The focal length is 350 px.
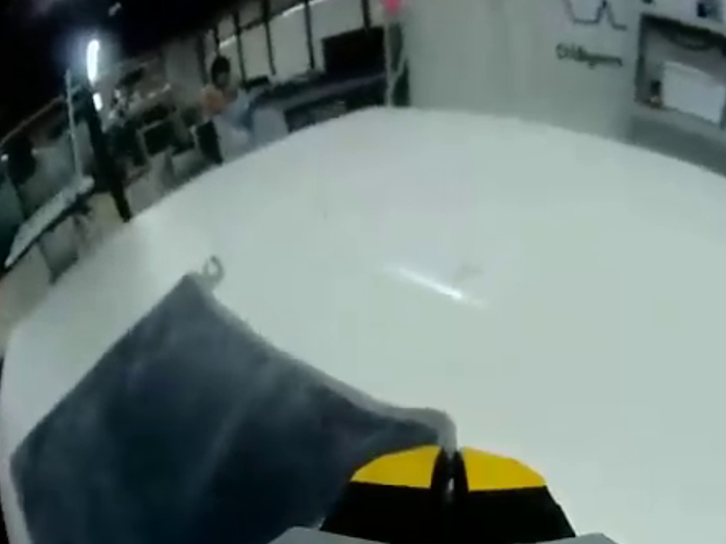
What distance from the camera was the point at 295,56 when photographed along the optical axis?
3937mm

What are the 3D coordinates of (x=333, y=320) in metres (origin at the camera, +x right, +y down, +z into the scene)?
(-0.025, 0.039, 0.282)

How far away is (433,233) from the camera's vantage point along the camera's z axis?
0.36 meters

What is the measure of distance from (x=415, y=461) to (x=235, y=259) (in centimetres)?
35.4

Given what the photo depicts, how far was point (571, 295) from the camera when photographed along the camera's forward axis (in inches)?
9.85

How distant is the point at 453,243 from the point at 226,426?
0.26m

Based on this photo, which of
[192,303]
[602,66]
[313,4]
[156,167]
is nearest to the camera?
[192,303]

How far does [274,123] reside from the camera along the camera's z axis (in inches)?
83.87

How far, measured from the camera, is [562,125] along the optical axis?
6.479 feet

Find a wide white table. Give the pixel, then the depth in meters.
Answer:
(631, 325), 0.210 meters

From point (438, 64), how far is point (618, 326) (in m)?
2.68

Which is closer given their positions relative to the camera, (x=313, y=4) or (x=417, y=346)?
(x=417, y=346)

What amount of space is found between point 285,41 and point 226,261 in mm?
4774

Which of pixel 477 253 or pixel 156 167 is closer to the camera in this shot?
pixel 477 253

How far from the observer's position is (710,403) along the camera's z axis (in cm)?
13.5

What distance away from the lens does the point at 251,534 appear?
0.14m

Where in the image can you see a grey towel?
(197, 431)

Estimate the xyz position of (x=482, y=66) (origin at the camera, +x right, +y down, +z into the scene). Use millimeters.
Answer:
(788, -1525, 2117)

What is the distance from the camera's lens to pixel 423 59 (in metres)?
2.34
